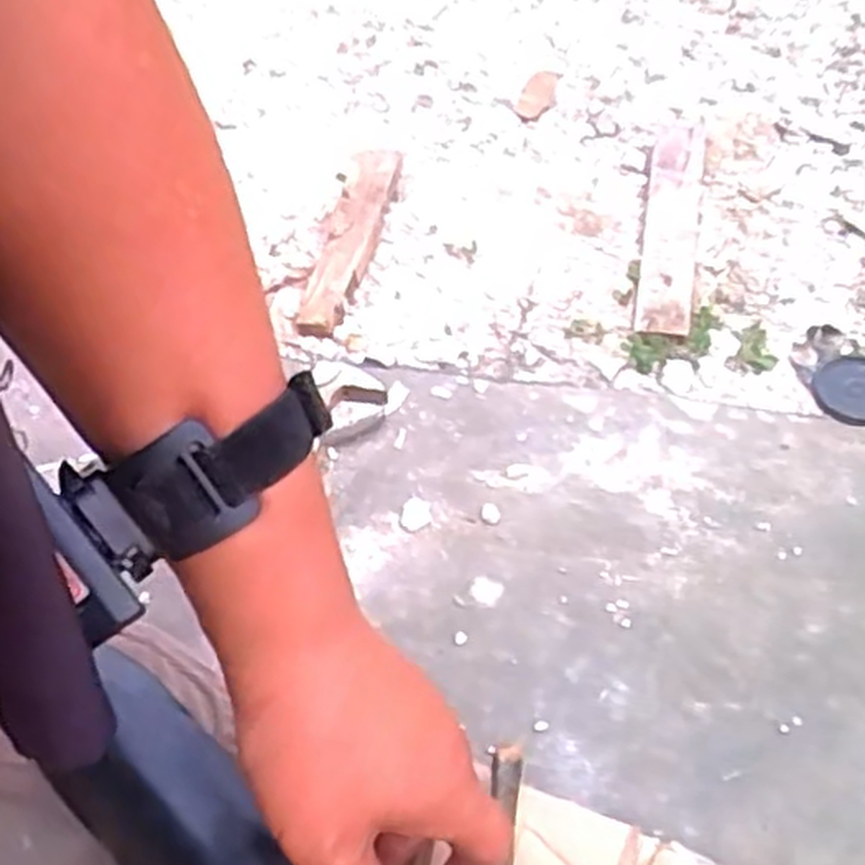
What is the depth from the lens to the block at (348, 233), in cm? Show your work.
Opposite edges: (382, 150), (316, 337)
Physical span across the view ≈ 15.4 cm
Span in the image = √((382 − 316)² + (337 − 150)²) = 198 px
Focal length ≈ 960 px
Depth = focal length × physical span / span in the image = 960 × 15.4 / 198 = 74.7 cm
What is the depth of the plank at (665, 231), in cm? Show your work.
Opposite edges: (681, 125), (660, 335)
Physical span across the view ≈ 16.5 cm
Span in the image = √((681 − 660)² + (335 − 125)²) = 211 px
Depth = focal length × physical span / span in the image = 960 × 16.5 / 211 = 75.1 cm
